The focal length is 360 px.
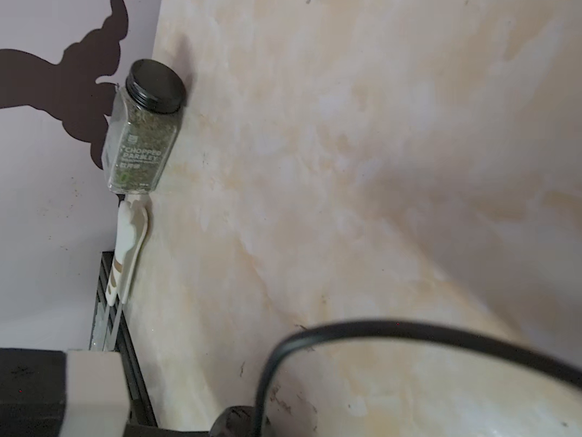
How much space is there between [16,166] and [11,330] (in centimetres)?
25.1

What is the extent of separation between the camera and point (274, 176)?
201mm

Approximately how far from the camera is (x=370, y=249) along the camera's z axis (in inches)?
6.00

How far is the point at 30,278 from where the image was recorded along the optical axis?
460 mm

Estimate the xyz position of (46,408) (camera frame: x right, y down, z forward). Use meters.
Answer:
(-0.073, 0.053, 0.098)

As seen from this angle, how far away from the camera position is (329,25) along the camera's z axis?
0.565 feet

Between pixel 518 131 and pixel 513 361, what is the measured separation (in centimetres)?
6.2

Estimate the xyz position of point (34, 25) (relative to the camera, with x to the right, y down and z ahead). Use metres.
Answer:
(-0.248, -0.173, 0.337)

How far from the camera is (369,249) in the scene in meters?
0.15

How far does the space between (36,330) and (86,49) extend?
0.39m

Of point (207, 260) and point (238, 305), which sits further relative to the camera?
point (207, 260)

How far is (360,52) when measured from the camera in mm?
159

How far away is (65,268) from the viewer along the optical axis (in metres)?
0.48

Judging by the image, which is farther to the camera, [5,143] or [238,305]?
[5,143]

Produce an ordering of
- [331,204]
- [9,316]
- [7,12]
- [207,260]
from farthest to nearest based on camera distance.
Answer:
[9,316] > [7,12] > [207,260] > [331,204]

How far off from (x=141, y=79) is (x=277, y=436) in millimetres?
240

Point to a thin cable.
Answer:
[499,351]

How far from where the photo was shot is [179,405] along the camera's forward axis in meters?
0.29
